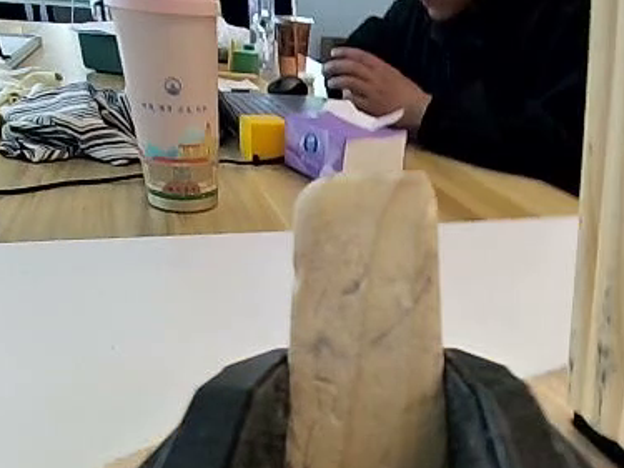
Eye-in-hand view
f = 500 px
The surface at (x=94, y=229) — depth?
roughly 42.2 centimeters
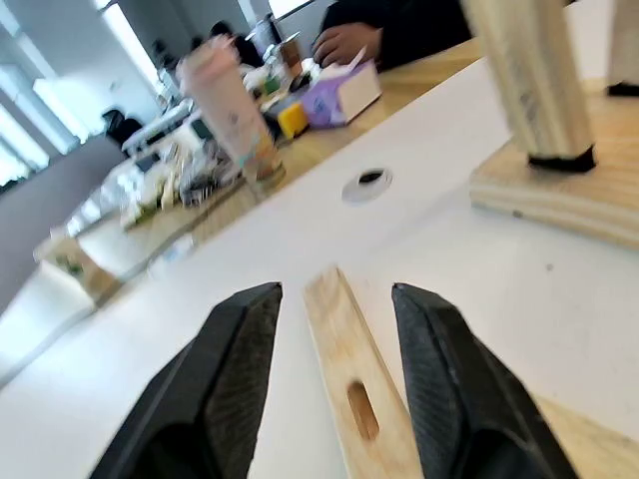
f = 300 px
The surface at (x=118, y=280) — depth?
roughly 46.0 centimeters
